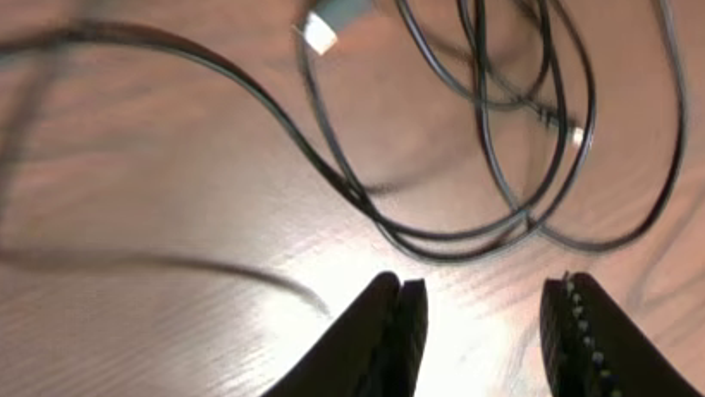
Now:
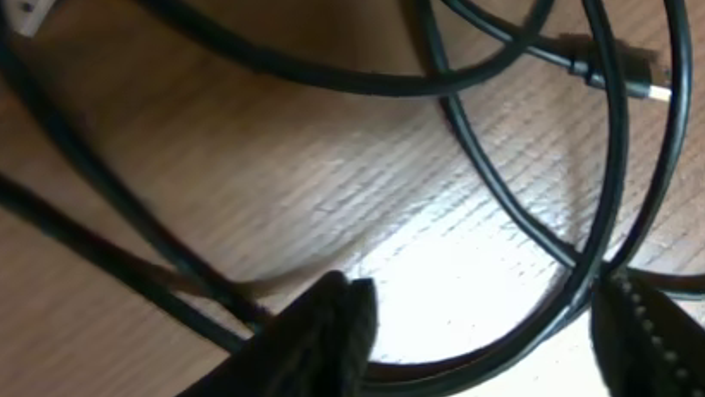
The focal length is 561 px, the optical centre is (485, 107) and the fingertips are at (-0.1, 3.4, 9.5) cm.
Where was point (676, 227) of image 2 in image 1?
[573, 213]
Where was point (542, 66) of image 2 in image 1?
[526, 116]
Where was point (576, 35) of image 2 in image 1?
[544, 104]
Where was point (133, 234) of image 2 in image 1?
[327, 151]
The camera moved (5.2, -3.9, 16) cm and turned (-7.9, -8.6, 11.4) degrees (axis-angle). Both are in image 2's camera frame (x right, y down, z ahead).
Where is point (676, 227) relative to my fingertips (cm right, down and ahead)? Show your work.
Match in image 1: (573, 213)
Lens distortion: small
Without the rotation = (573, 213) rotated by (7.9, 8.6, -11.4) degrees = (672, 109)
Shift in y = 109 - 227 = -118 px
Pixels from centre = 109 - 107 = 2 px
Depth = (focal length * move down - pixels from centre * move ahead) / shift = (561 * (-3.9) - 2 * 16) / (-118) = (-2187.9 - 32) / (-118) = -2219.9 / (-118) = 18.8 cm
Right of the camera = (x - centre x) * depth / focal length = (676 - 485) * 18.8 / 561 = 6.4 cm
Down from the camera = (y - centre y) * depth / focal length = (227 - 107) * 18.8 / 561 = 4.0 cm
Offset = (right, down, depth) - fingertips = (6.4, 4.0, 18.8) - (-0.1, 3.4, 9.5) = (6.5, 0.6, 9.3) cm
Would the fingertips close on that exact spot? no
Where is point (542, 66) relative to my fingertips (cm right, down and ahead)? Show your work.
Match in image 1: (526, 116)
Lens distortion: small
Without the rotation = (526, 116) rotated by (7.9, 8.6, -11.4) degrees = (606, 21)
Shift in x = 606 - 542 = 64 px
Pixels from centre = 606 - 485 = 121 px
Depth = (focal length * move right - pixels from centre * move ahead) / shift = (561 * 5.2 - 121 * 16) / 64 = (2917.2 - 1936) / 64 = 981.2 / 64 = 15.3 cm
Right of the camera = (x - centre x) * depth / focal length = (542 - 485) * 15.3 / 561 = 1.6 cm
Down from the camera = (y - centre y) * depth / focal length = (66 - 107) * 15.3 / 561 = -1.1 cm
Offset = (right, down, depth) - fingertips = (1.6, -1.1, 15.3) - (-0.1, 3.4, 9.5) = (1.7, -4.5, 5.8) cm
Would the fingertips close on that exact spot? no
